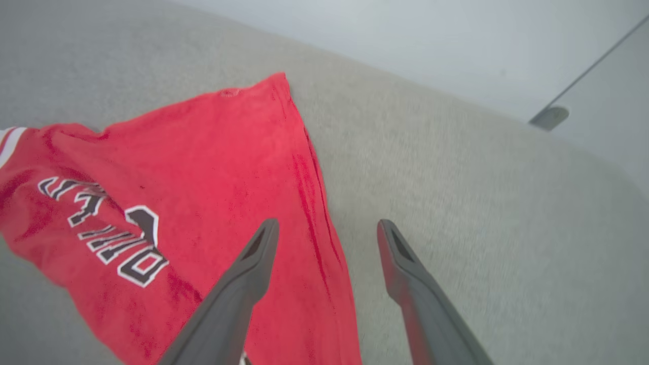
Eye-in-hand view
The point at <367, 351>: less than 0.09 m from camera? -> nope
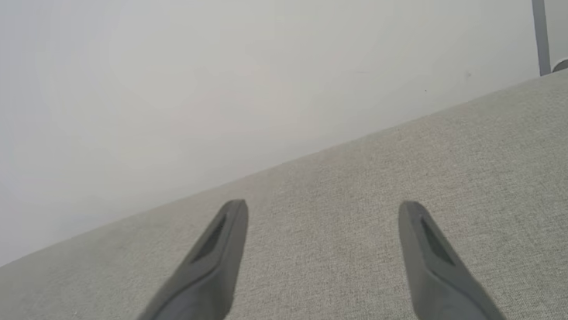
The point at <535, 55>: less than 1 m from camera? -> yep
